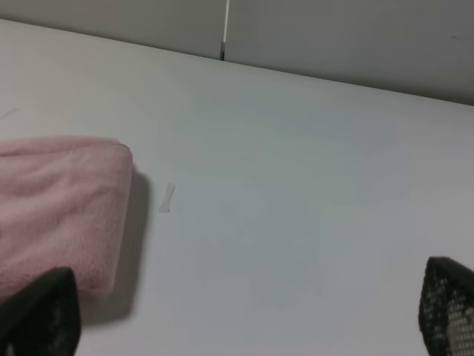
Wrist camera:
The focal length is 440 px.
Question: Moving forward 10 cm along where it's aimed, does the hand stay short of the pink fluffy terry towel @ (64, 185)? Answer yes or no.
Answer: yes

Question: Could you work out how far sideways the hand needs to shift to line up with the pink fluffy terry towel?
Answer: left by 15 cm

